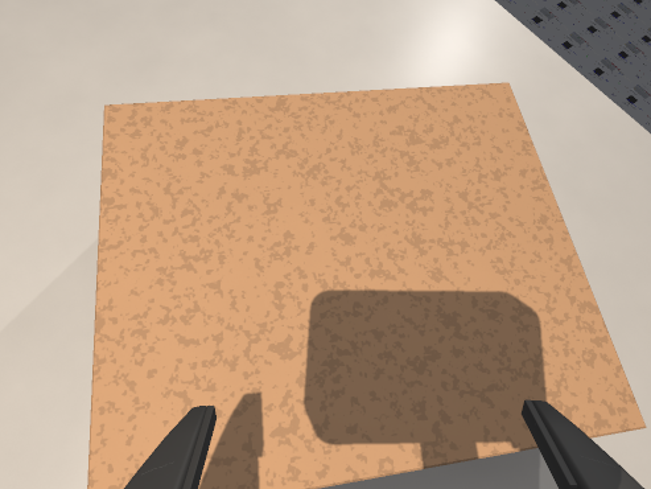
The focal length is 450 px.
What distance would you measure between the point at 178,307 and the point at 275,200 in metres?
0.063

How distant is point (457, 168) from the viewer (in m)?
0.221

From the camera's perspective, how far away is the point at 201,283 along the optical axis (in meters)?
0.185

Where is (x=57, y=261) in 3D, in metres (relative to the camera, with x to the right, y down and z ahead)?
(-0.159, 0.010, 0.266)

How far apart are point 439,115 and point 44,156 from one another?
9.85 inches

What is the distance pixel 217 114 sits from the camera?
22.0cm

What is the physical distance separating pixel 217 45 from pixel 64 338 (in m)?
0.235

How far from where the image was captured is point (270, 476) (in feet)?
0.522

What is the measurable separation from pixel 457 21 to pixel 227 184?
0.285 m

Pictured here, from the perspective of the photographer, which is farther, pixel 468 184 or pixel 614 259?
pixel 614 259

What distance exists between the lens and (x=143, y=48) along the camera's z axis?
337 millimetres

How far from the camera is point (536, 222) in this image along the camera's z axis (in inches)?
8.35

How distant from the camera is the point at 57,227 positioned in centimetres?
27.4

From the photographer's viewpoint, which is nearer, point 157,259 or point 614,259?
point 157,259

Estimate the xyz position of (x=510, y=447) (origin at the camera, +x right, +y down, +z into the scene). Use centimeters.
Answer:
(7.1, 7.7, 17.1)

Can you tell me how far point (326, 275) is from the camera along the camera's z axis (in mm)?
192

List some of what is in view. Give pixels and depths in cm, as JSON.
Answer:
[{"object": "box", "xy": [336, 290], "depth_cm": 18.9}]
